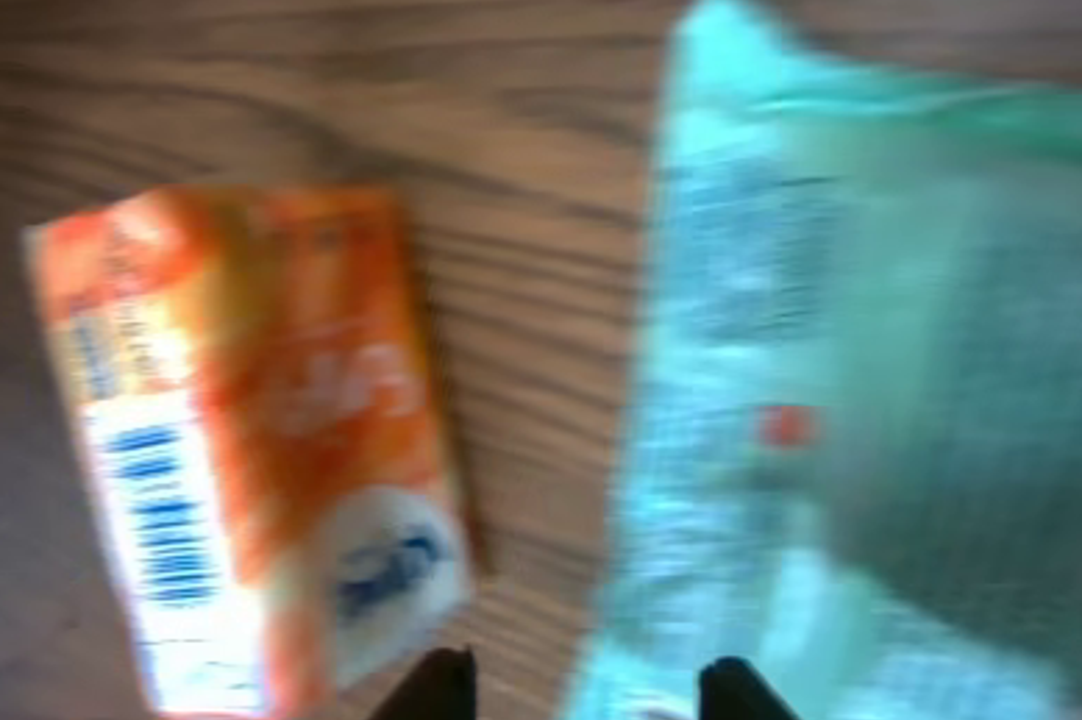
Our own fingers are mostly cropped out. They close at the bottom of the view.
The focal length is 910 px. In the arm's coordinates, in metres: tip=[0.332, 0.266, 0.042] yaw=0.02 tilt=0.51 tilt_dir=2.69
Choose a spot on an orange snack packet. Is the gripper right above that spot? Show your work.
Orange snack packet: pixel (223, 293)
Spot straight below the gripper: (692, 593)
Gap right in the picture ≈ -0.061 m
Gap up in the picture ≈ 0.038 m
Picture right, in the arm's axes = (cos(yaw), sin(yaw)) = (cos(0.02), sin(0.02)) = (1.000, 0.020)
Picture up, in the arm's axes = (-sin(yaw), cos(yaw)) = (-0.020, 1.000)
Move = gap right × picture right + gap up × picture up = -0.061 × (1.000, 0.020) + 0.038 × (-0.020, 1.000) = (-0.062, 0.037) m
Target = tip + move = (0.332, 0.266) + (-0.062, 0.037) = (0.270, 0.303) m
Length of the move = √((-0.062)² + 0.037²) = 0.072 m
Lined up (within 0.02 m)? 0.072 ≥ 0.02, so no
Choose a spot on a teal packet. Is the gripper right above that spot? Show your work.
Teal packet: pixel (1022, 304)
Spot straight below the gripper: (692, 593)
Gap right in the picture ≈ 0.036 m
Gap up in the picture ≈ 0.041 m
Picture right, in the arm's axes = (cos(yaw), sin(yaw)) = (cos(0.02), sin(0.02)) = (1.000, 0.020)
Picture up, in the arm's axes = (-sin(yaw), cos(yaw)) = (-0.020, 1.000)
Move = gap right × picture right + gap up × picture up = 0.036 × (1.000, 0.020) + 0.041 × (-0.020, 1.000) = (0.035, 0.042) m
Target = tip + move = (0.332, 0.266) + (0.035, 0.042) = (0.367, 0.308) m
Length of the move = √(0.035² + 0.042²) = 0.055 m
Lined up (within 0.02 m)? 0.055 ≥ 0.02, so no
